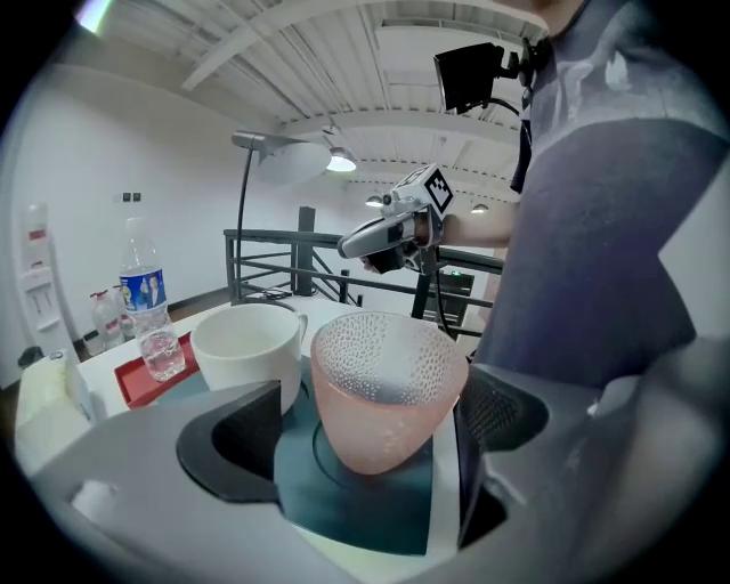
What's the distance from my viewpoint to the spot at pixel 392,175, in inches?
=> Maybe 141.9 in.
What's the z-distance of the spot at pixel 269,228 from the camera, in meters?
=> Its depth is about 2.721 m.
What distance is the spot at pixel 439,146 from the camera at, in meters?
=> Maybe 2.447 m.
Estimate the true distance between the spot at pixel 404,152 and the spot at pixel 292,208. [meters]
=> Somewhere around 2.512 m.
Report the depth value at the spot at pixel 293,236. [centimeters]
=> Close to 92.7 cm.
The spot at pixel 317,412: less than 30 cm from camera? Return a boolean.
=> true
